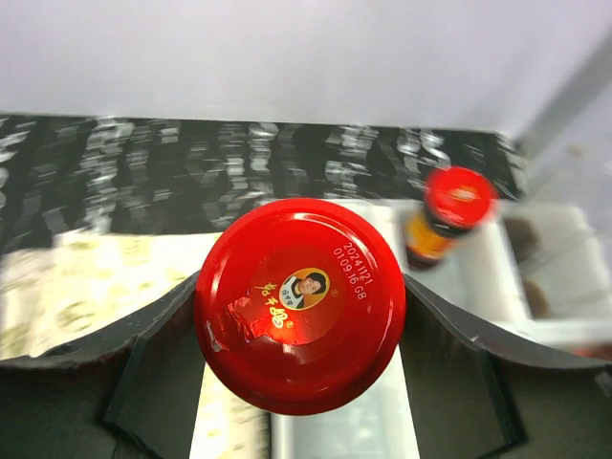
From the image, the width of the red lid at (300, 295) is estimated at 6 cm.
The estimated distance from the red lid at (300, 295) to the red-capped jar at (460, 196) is 29 cm.
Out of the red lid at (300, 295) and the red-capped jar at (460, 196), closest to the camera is the red lid.
